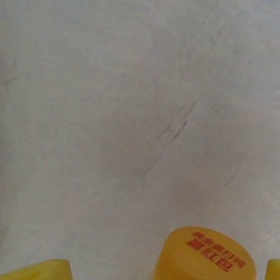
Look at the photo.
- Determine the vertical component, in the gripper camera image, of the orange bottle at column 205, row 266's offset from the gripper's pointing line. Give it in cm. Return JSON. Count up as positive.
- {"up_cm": 0.2}
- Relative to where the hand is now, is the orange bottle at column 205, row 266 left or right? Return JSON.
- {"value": "right"}
